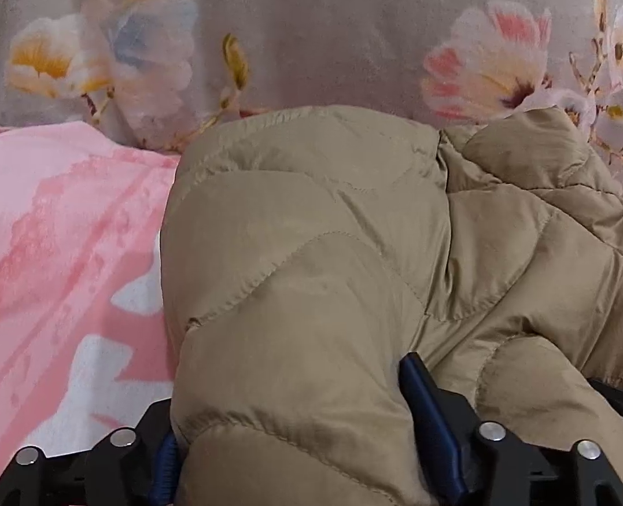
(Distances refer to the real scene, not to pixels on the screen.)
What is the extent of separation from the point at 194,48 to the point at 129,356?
13.68 inches

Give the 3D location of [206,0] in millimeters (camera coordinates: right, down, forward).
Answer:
(-116, -288, 316)

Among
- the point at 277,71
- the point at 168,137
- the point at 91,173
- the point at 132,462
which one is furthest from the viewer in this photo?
the point at 168,137

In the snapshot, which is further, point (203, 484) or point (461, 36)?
point (461, 36)

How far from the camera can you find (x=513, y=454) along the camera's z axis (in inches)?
2.33

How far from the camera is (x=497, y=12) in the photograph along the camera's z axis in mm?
303

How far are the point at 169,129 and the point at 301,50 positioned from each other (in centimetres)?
20.4

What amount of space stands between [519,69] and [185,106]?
429 mm

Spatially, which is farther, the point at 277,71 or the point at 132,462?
the point at 277,71

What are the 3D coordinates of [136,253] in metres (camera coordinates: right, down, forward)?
(-0.155, -0.001, 0.291)

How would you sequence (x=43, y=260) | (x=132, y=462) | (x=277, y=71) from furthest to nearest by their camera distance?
(x=277, y=71) > (x=43, y=260) > (x=132, y=462)

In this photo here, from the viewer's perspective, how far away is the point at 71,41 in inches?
12.75

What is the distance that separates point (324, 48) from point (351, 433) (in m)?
0.39

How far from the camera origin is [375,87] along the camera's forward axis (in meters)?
0.38

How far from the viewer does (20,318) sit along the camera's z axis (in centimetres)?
20.6

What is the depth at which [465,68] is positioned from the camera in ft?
1.16

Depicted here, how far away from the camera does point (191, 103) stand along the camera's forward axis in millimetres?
409

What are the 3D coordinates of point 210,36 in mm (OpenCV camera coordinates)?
(-114, -253, 347)

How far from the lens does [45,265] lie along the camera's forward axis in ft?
0.78

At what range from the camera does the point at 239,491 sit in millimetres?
59

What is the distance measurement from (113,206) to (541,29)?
0.54 meters

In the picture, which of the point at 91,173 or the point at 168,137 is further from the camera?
the point at 168,137

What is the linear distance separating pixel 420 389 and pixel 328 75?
37.8 cm
